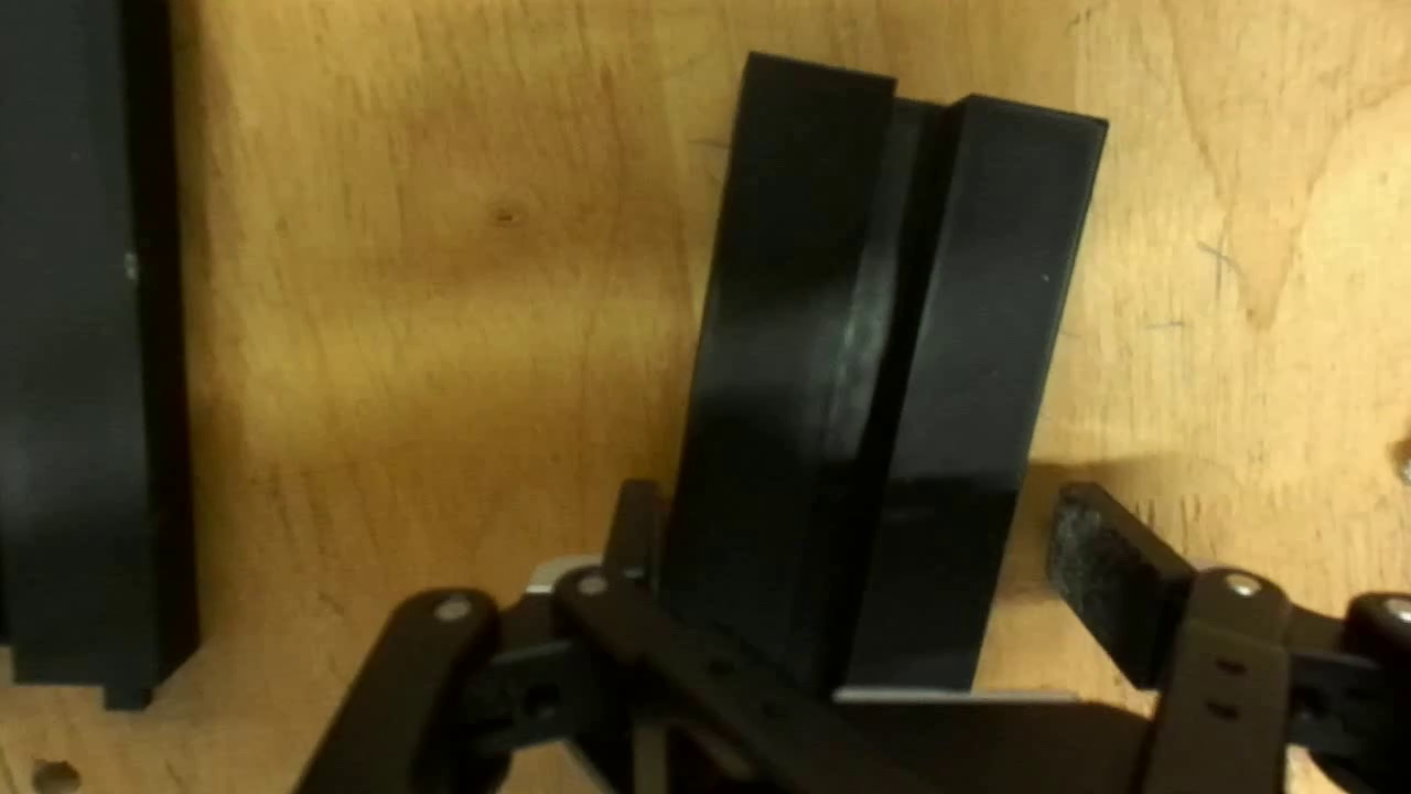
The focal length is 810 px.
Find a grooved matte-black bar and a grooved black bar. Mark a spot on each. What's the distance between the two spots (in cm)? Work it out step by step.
Grooved matte-black bar: pixel (95, 459), depth ≈ 14.1 cm
Grooved black bar: pixel (1016, 172), depth ≈ 14.1 cm
Difference across the image ≈ 16.8 cm
Depth difference = 14.1 − 14.1 = 0.0 cm
Total distance = √(difference across the image² + depth difference²) = √(16.8² + 0.0²) = 16.8 cm
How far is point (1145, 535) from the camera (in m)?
0.135
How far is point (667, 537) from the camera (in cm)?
15.3
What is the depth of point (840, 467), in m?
0.154
